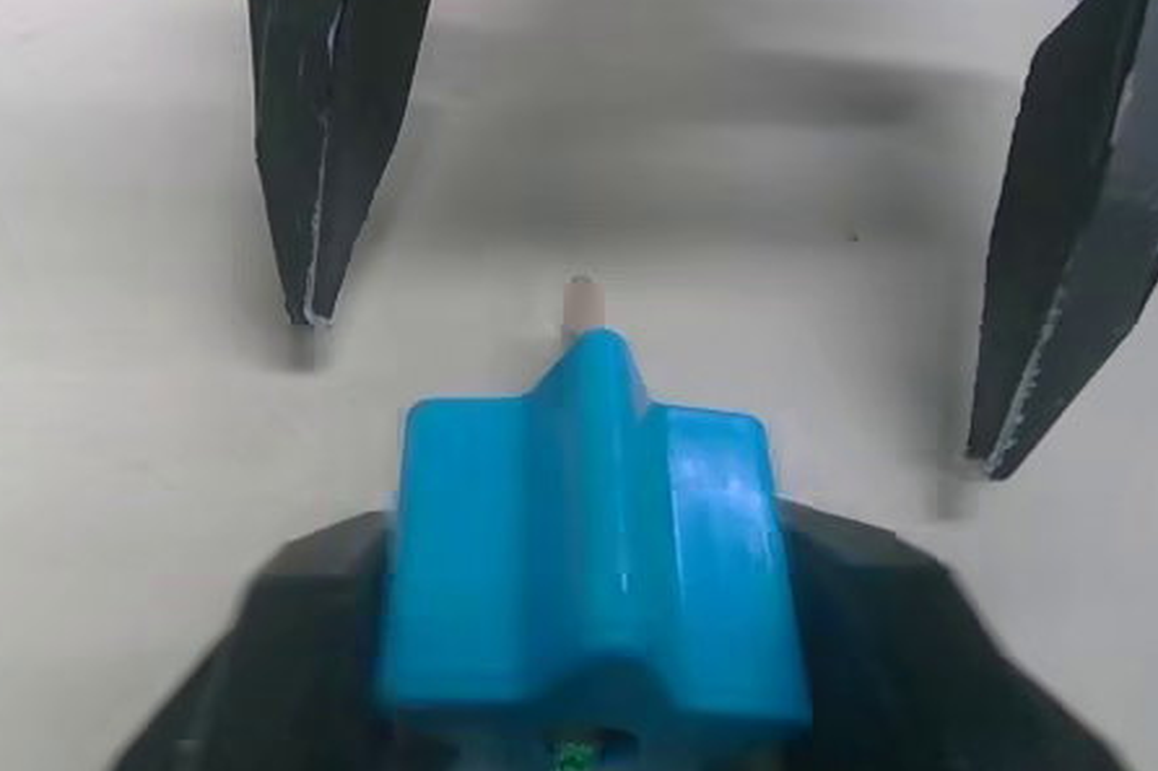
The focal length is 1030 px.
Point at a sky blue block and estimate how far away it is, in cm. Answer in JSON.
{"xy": [588, 585], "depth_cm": 7.3}
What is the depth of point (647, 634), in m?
0.07
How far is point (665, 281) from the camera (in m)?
0.13
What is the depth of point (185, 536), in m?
0.10
